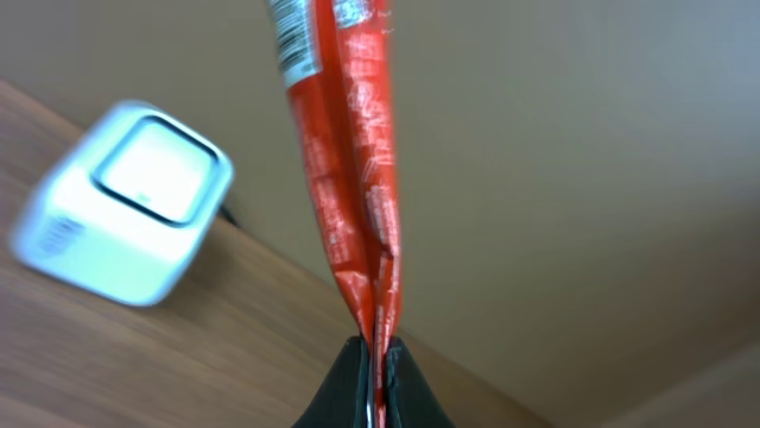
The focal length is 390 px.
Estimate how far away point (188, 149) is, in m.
0.311
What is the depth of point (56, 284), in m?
0.254
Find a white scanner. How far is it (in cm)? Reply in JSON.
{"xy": [120, 212], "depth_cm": 25.2}
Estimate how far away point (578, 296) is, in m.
0.502
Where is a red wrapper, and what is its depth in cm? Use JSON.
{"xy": [334, 31], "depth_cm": 8.4}
